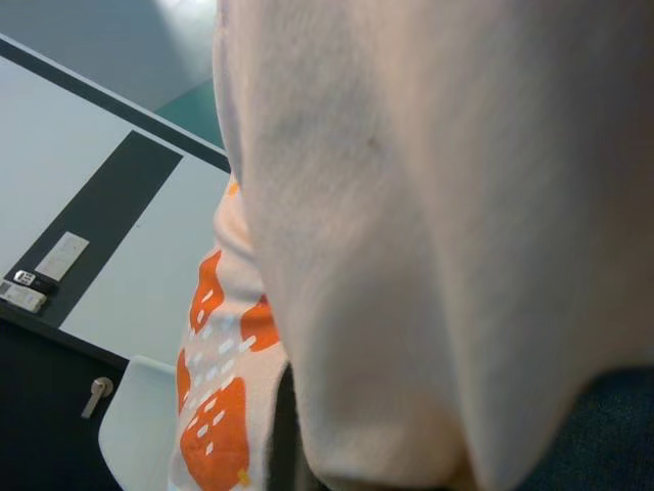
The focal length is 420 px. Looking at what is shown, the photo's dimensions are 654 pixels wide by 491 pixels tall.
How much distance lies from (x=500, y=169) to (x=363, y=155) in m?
0.022

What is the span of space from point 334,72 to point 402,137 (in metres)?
0.014

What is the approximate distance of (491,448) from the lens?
6.1cm

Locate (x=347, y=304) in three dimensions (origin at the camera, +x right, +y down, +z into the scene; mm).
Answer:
(3, 10, 63)

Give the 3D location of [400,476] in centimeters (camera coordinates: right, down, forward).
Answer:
(1.2, 3.9, 6.8)

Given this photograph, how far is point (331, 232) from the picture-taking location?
65 millimetres

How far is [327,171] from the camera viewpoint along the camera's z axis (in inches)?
2.72

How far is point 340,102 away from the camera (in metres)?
0.063

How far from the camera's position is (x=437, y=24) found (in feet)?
0.180

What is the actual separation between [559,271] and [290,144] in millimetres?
43

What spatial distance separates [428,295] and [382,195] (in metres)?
0.017

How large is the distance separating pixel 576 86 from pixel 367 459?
2.43 inches

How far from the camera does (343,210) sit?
6.6cm

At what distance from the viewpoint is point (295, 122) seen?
0.214 ft

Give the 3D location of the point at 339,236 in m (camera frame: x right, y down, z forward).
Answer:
(0.002, -0.001, 0.064)

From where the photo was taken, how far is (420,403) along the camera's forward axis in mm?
64

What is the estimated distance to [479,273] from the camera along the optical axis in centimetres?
5.6
